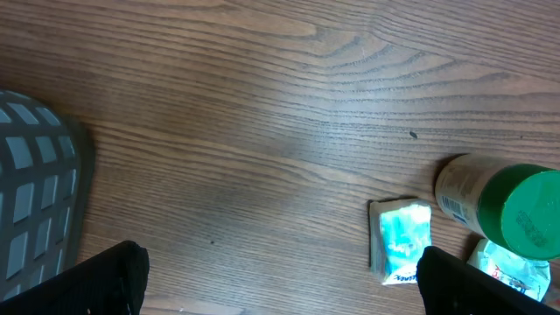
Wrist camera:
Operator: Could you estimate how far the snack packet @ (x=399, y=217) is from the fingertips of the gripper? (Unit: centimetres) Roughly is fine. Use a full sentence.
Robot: The distance from the fingertips to the snack packet @ (x=399, y=217) is 19 cm.
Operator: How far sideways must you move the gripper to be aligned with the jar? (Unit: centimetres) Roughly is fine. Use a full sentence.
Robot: The TCP must translate sideways to align with the jar, by 15 cm to the right.
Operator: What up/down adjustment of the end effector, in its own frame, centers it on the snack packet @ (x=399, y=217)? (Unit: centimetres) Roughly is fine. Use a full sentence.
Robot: In the end effector's frame, the vertical correction needed to align with the snack packet @ (x=399, y=217) is 8 cm down.
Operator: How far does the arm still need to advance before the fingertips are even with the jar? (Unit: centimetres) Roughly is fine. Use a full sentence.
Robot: Only counting the approach direction, the jar is forward of the fingertip plane by 10 cm.
